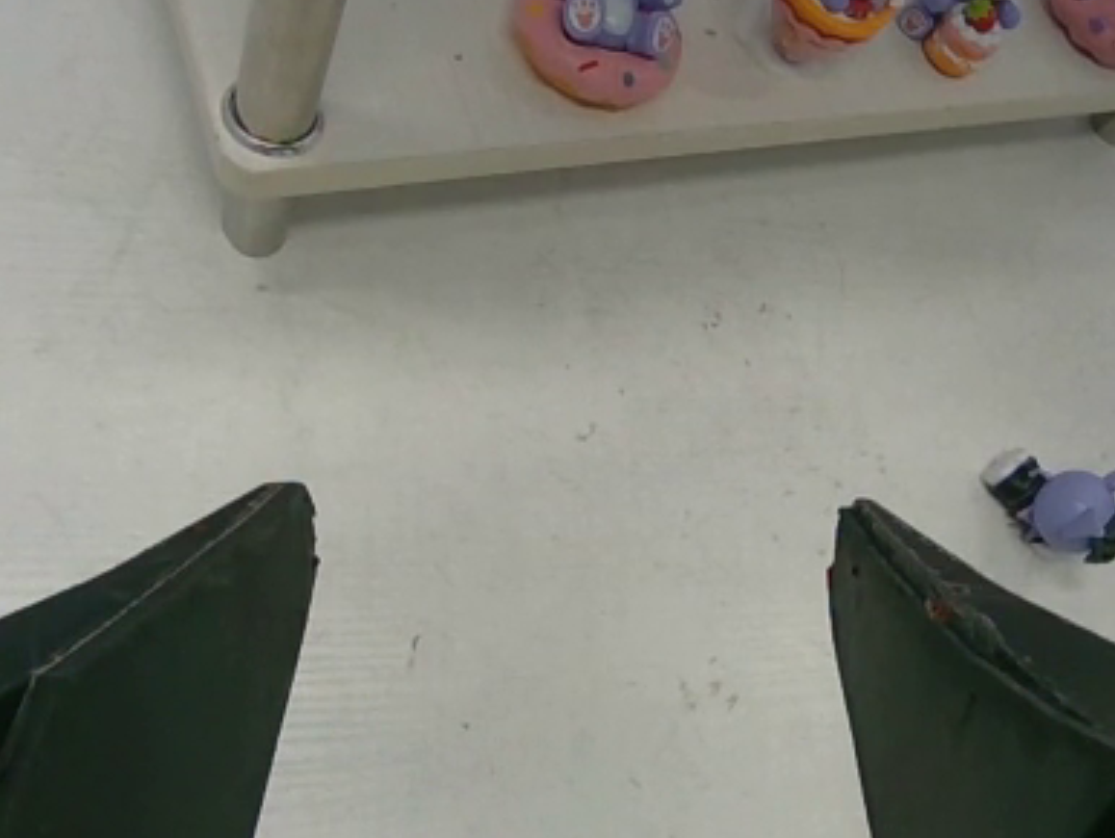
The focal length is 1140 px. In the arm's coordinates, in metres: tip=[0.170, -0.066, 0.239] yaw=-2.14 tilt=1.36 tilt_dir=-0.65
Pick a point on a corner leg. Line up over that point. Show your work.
Corner leg: at (255, 223)
Going straight down, the gripper lands at: (315, 756)
Error right in the picture ≈ -0.044 m
Error up in the picture ≈ 0.164 m
Picture right, in the arm's axes = (cos(yaw), sin(yaw)) = (cos(-2.14), sin(-2.14)) = (-0.539, -0.842)
Picture up, in the arm's axes = (-sin(yaw), cos(yaw)) = (0.842, -0.539)
Move = error right * picture right + error up * picture up = -0.044 * (-0.539, -0.842) + 0.164 * (0.842, -0.539) = (0.162, -0.051) m
New position = tip + move = (0.170, -0.066) + (0.162, -0.051) = (0.332, -0.117) m
Length of the move = sqrt(0.162^2 + (-0.051)^2) = 0.170 m
Already lined up (within 0.02 m)? 0.170 >= 0.02, so no
